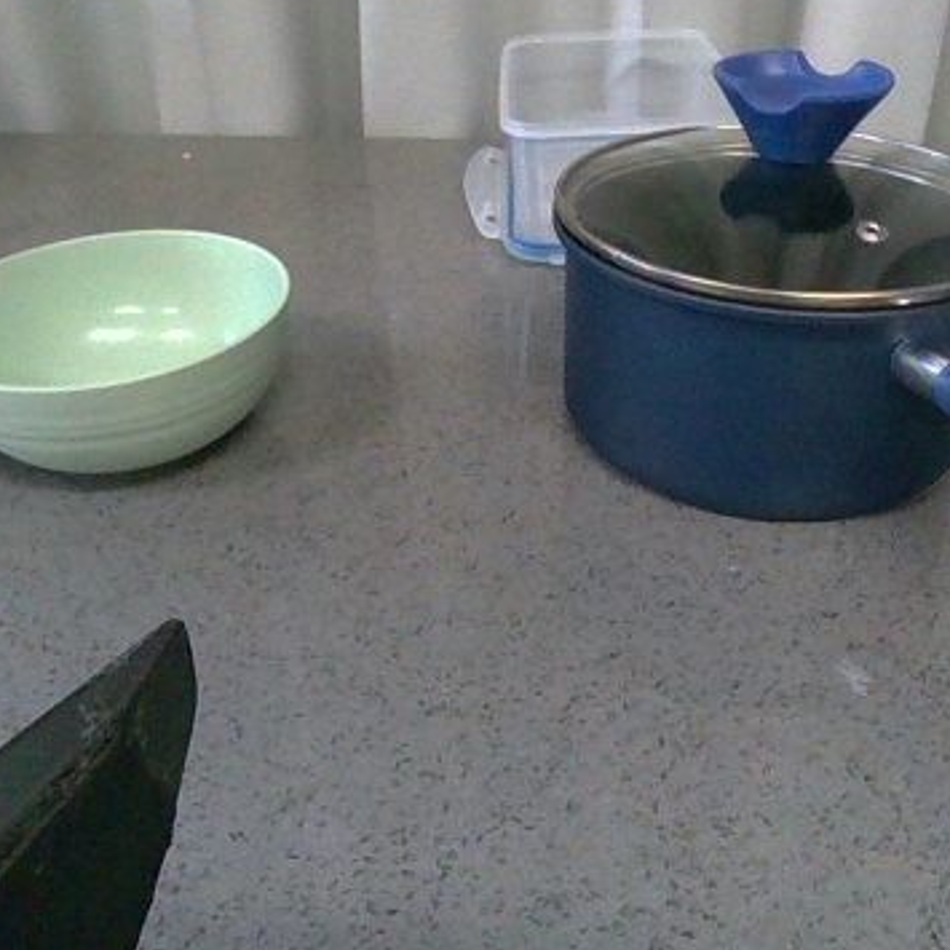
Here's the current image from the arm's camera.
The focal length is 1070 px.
### Should you shift left or right to be lined up with the dark navy pot at [739, 386]?
Right.

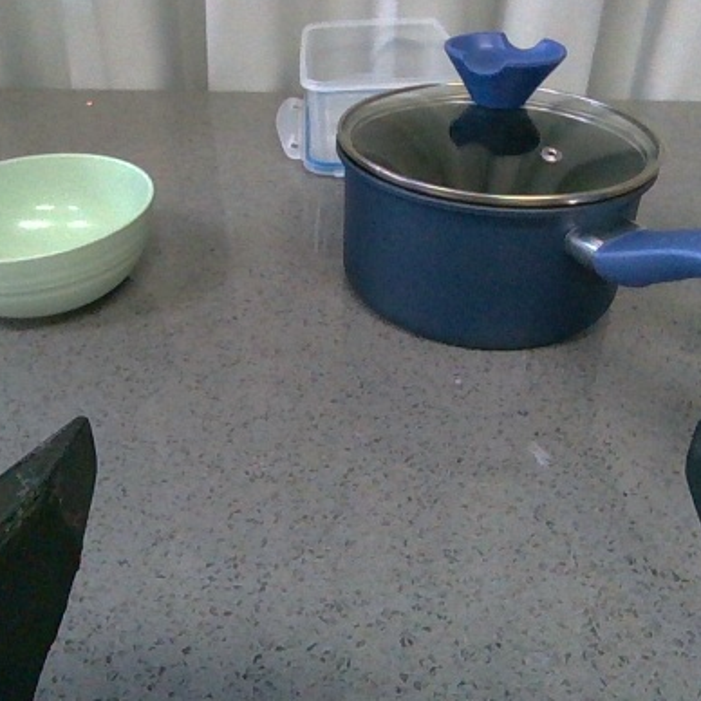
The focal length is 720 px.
### Should you shift left or right to be lined up with the green bowl at [29, 230]?
Left.

